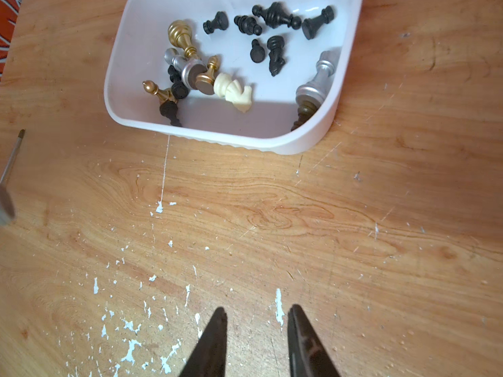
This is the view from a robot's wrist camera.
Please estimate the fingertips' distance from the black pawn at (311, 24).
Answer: 23.3 centimeters away.
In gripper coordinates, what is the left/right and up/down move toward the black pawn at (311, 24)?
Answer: You'd move 4.8 centimeters right and 12.1 centimeters up.
